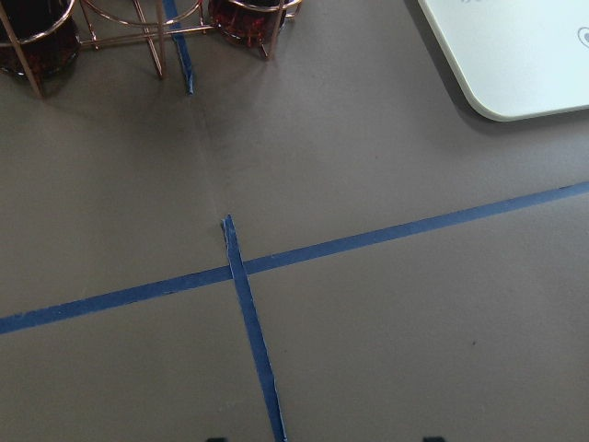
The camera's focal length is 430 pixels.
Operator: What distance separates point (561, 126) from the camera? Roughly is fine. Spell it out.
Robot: forty-one centimetres
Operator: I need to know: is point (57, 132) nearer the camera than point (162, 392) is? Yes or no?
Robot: no
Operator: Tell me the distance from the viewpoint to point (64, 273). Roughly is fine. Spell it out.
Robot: twenty-seven centimetres
